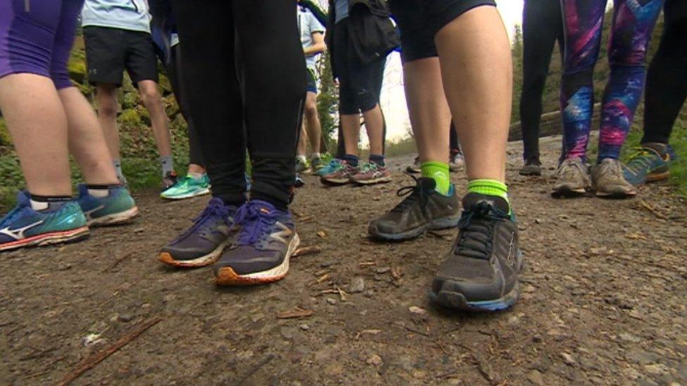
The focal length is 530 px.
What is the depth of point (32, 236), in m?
1.045
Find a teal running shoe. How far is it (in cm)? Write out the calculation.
Pixel: (107, 206)
Endpoints: (76, 201), (137, 208)
Size in pixels = sqrt((137 - 76)**2 + (208 - 201)**2) = 61 px
Actual size ~ 14.7 cm
Depth = focal length * actual size / size in pixels = 530 * 14.7 / 61 = 127.7 cm
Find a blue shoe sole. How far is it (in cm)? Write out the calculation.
Pixel: (475, 306)
Endpoints: (429, 298), (516, 301)
Size in pixels = sqrt((516 - 429)**2 + (301 - 298)**2) = 87 px
Actual size ~ 10.6 cm
Depth = focal length * actual size / size in pixels = 530 * 10.6 / 87 = 64.6 cm
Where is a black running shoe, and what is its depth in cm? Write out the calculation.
Pixel: (481, 259)
Endpoints: (469, 310), (495, 197)
Size in pixels = sqrt((495 - 469)**2 + (310 - 197)**2) = 116 px
Actual size ~ 15.1 cm
Depth = focal length * actual size / size in pixels = 530 * 15.1 / 116 = 69.0 cm
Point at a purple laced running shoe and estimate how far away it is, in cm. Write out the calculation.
Pixel: (258, 246)
Endpoints: (234, 285), (281, 211)
Size in pixels = sqrt((281 - 234)**2 + (285 - 211)**2) = 88 px
Actual size ~ 12.8 cm
Depth = focal length * actual size / size in pixels = 530 * 12.8 / 88 = 77.1 cm
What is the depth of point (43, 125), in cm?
103.0
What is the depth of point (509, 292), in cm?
66.4
